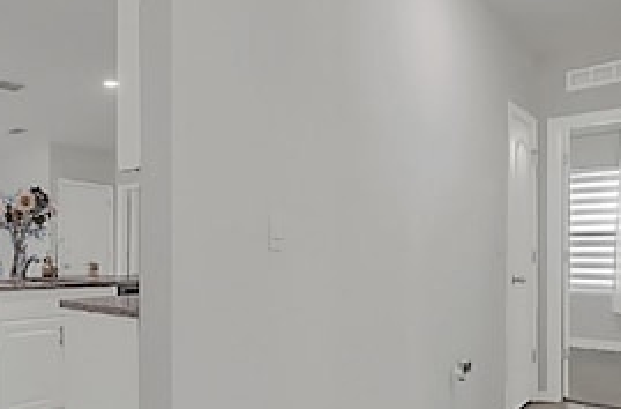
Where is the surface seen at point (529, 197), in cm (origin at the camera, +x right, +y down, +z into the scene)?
(147, -1, 467)

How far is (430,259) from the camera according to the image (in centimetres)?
296

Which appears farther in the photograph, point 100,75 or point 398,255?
point 100,75

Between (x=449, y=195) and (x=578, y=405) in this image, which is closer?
(x=449, y=195)

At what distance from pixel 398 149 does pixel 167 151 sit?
1.44 meters

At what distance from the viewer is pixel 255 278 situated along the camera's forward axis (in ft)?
5.67

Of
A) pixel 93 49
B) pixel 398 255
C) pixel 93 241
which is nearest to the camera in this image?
pixel 398 255

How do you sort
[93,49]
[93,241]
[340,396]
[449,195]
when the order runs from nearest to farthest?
[340,396] → [449,195] → [93,49] → [93,241]

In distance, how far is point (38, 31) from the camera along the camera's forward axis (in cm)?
371

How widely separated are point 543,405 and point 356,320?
9.61ft

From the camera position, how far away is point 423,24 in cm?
302

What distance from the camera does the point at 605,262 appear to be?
7608mm

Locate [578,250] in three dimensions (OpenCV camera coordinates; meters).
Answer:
(2.98, 0.61, 7.76)

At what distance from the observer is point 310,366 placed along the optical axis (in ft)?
6.50

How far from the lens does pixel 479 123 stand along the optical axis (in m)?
3.68

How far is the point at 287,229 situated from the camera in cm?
190

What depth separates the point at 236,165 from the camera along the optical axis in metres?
1.68

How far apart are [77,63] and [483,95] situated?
9.71 feet

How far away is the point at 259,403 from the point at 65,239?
6254 mm

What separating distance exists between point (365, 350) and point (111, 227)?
624 centimetres

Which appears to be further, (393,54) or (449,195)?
(449,195)

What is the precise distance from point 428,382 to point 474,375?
0.66 m

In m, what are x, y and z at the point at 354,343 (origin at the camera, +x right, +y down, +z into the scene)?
(0.15, 0.54, 2.25)
